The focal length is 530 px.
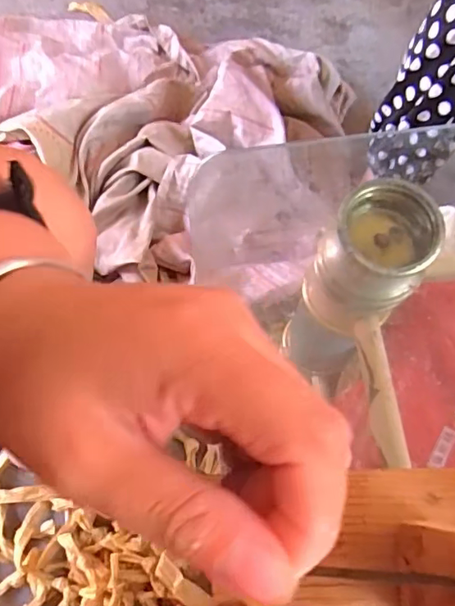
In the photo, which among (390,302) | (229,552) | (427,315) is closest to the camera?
(229,552)

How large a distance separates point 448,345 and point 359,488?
9.40 inches

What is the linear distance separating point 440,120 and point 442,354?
276 millimetres

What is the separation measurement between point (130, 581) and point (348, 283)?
19.38 inches

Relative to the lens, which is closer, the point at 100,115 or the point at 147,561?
the point at 147,561

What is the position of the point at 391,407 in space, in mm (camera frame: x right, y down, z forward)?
(128, 82, 407)

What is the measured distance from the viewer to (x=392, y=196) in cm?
37.4

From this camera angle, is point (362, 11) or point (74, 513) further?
point (362, 11)

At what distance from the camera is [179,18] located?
3.222 ft

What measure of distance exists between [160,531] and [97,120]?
0.71 meters

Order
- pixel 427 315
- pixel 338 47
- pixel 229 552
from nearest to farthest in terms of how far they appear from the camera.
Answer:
pixel 229 552 < pixel 427 315 < pixel 338 47

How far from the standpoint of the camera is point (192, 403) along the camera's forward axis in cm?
12.8

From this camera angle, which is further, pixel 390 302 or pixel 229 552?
pixel 390 302

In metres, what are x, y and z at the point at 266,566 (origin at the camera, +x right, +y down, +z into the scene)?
(0.009, 0.063, 0.125)

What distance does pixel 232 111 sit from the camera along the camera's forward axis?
71.9 centimetres

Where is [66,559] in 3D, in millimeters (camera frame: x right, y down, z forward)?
(-208, 332, 676)

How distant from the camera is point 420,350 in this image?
477mm

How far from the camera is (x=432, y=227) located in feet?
1.17

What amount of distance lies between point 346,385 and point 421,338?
0.403ft

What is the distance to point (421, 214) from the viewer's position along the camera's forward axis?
36.4 cm

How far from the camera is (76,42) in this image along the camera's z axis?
88.6 cm

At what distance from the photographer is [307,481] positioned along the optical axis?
0.12 metres

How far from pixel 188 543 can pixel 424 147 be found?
0.59 m
